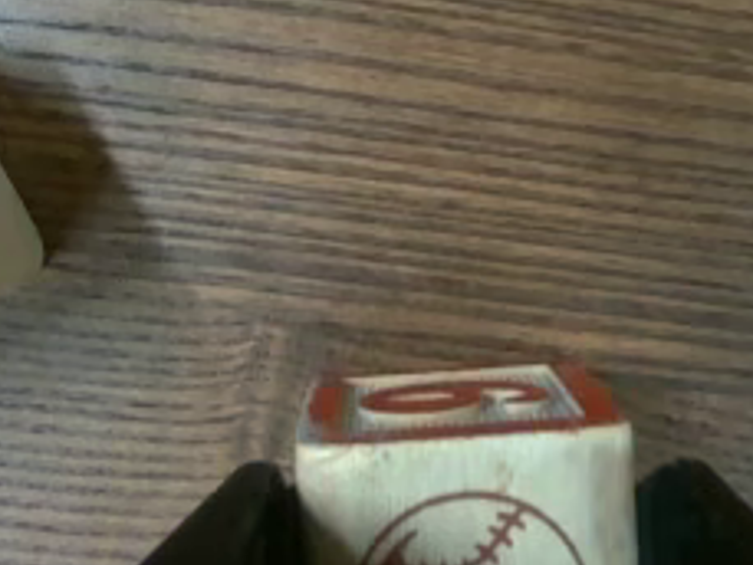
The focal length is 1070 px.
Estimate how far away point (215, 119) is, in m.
0.12
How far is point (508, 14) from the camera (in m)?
0.12
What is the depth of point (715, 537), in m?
0.08
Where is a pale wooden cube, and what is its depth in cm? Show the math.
Pixel: (461, 464)
Opposite edges: (311, 561), (636, 544)
Size in the image = sqrt((636 - 311)^2 + (561 - 544)^2) = 325 px
Actual size: about 2.8 cm
Distance from the camera = focal length * actual size / size in the image = 1070 * 2.8 / 325 = 9.2 cm
